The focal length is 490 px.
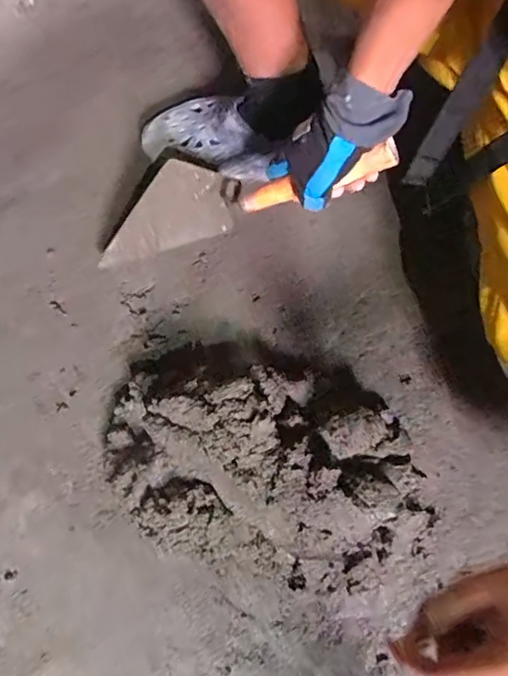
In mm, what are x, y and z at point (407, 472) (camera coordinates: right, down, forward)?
(167, 146, 536)

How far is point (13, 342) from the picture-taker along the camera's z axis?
59.6 cm

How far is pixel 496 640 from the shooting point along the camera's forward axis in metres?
0.29

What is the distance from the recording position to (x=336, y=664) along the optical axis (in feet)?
1.71

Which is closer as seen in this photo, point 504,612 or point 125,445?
point 504,612

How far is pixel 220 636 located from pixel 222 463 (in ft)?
0.62

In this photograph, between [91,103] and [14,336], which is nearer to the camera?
[14,336]

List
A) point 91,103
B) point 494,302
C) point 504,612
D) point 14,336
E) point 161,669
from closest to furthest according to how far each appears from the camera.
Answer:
point 504,612 → point 494,302 → point 161,669 → point 14,336 → point 91,103

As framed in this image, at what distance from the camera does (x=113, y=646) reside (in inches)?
20.21

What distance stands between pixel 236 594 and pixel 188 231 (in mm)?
403

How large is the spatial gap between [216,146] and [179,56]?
0.699 ft

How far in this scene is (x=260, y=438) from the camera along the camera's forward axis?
1.659ft

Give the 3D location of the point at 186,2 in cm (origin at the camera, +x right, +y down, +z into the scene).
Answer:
(-10.0, -50.0, 71.9)

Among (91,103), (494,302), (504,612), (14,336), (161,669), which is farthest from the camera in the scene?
(91,103)

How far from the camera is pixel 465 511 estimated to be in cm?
55.5

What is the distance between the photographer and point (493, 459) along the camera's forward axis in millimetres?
563

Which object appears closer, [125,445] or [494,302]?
[494,302]

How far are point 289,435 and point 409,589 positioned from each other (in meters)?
0.21

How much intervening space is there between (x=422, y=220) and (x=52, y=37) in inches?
23.52

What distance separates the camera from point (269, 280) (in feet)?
2.03

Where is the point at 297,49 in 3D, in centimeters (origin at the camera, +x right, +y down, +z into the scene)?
(4.5, -29.6, 49.6)

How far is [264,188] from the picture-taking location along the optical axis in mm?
490

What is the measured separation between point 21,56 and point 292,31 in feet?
1.49
